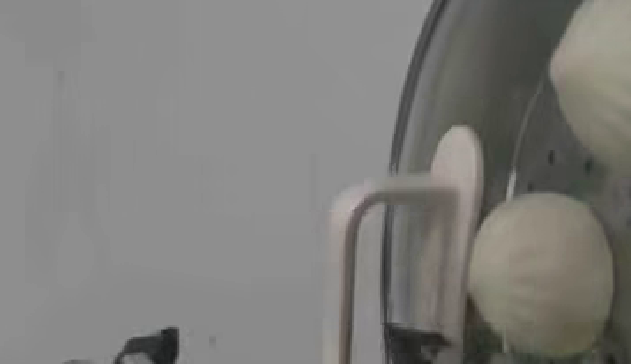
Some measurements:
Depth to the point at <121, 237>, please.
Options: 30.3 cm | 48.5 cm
48.5 cm
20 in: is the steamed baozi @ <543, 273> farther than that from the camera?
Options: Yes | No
No
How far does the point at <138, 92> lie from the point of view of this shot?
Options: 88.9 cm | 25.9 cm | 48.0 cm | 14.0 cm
48.0 cm
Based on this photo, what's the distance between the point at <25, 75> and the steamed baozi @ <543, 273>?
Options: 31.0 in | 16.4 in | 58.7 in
16.4 in
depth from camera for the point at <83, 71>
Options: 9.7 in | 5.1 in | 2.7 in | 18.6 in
18.6 in
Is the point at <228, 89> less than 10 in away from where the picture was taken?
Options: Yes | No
No
